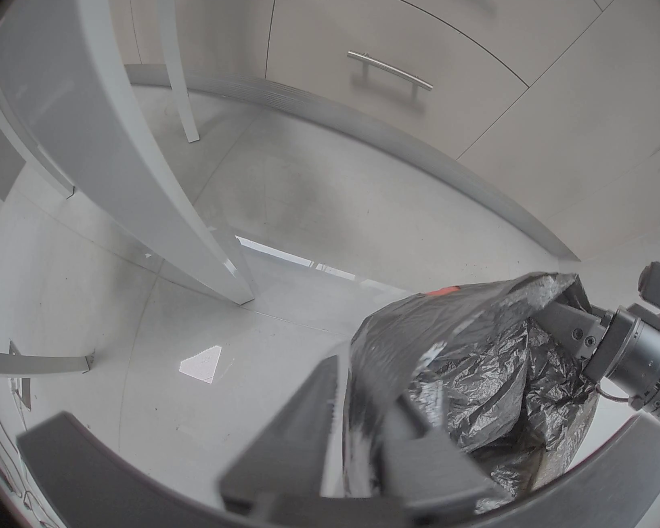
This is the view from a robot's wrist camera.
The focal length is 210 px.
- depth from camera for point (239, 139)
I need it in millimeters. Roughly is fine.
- 403mm
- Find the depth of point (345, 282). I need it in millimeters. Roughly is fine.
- 364mm
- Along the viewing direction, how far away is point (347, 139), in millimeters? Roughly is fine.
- 477mm
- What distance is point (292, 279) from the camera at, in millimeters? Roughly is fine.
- 344mm
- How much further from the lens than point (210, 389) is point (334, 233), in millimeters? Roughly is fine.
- 125mm
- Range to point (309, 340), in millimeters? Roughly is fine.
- 321mm
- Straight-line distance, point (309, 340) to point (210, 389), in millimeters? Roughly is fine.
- 170mm
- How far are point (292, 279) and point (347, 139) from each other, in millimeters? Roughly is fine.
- 383mm
